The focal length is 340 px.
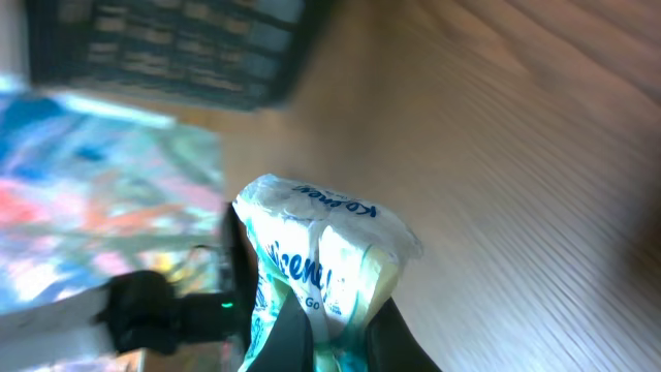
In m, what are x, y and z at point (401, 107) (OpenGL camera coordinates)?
(0.056, 0.059, -0.257)

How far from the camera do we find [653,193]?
12.7cm

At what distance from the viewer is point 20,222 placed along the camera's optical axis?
2.871 feet

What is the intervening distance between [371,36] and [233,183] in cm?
42.0

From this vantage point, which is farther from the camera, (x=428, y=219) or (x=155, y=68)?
(x=155, y=68)

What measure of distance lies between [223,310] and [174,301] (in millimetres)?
60

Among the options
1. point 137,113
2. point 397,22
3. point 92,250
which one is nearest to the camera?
point 397,22

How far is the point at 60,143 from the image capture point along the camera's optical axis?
784mm

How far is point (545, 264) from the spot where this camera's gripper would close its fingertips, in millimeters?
118

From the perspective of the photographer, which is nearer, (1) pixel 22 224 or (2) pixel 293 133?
(2) pixel 293 133

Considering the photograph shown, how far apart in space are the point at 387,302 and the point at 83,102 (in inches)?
35.42

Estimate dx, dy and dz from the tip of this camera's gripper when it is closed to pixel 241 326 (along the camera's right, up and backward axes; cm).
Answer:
(-10.8, -14.3, -32.4)

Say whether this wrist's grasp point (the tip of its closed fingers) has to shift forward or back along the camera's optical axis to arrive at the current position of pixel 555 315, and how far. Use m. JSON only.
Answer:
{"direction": "forward", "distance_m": 0.054}

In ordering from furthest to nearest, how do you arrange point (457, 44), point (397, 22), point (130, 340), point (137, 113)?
point (137, 113) > point (130, 340) > point (397, 22) > point (457, 44)

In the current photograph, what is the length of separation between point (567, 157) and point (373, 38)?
0.664 feet

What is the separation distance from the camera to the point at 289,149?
429 mm

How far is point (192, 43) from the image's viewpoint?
354 mm

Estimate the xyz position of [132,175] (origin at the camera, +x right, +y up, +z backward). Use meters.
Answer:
(-0.525, 0.025, -0.897)

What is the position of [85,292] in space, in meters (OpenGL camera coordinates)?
(-0.275, -0.123, -0.377)

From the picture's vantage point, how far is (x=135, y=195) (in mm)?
940

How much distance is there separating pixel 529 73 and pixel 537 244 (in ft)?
0.290

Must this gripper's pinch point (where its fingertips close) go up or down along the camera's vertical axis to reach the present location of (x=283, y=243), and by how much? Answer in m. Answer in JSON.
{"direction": "up", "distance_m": 0.019}

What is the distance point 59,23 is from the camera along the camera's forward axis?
0.296 meters

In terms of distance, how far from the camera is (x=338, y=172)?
12.66 inches

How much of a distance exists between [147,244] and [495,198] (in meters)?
1.123

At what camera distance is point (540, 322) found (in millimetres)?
153

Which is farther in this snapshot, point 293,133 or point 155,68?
point 293,133
